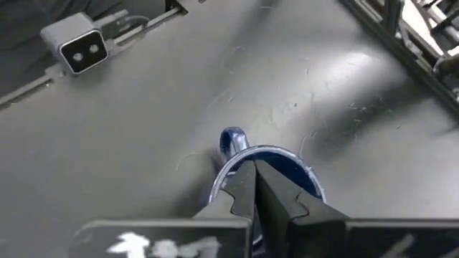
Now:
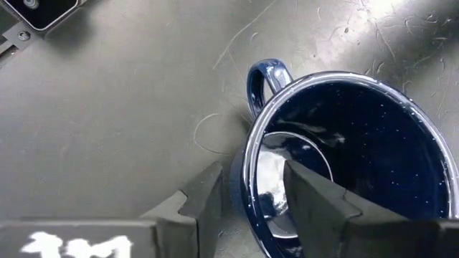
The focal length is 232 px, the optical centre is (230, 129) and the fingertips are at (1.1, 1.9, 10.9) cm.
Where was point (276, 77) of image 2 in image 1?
[238, 144]
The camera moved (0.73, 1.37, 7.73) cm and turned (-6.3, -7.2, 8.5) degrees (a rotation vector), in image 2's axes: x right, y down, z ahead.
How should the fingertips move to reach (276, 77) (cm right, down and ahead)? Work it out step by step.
Match in image 1: (238, 144)
Lens distortion: small
Corrected for the turn = (238, 144) rotated by (6.3, 7.2, -8.5) degrees = (268, 115)
Parallax in y = 115 - 77 = 38 px
Pixels from centre = 115 - 129 = -14 px
Depth = (focal length × move down - pixels from centre × move ahead) / parallax = (232 × 1.37 - (-14) × 7.73) / 38 = (317.84 - (-108.22)) / 38 = 426.06 / 38 = 11.2 cm
Right of the camera = (x - centre x) × depth / focal length = (276 - 230) × 11.2 / 232 = 2.2 cm
Down from the camera = (y - centre y) × depth / focal length = (77 - 129) × 11.2 / 232 = -2.5 cm
From the fingertips = (right, down, depth) - fingertips = (2.2, -2.5, 11.2) - (1.1, 1.9, 10.9) = (1.1, -4.4, 0.3) cm
Between the fingers? no
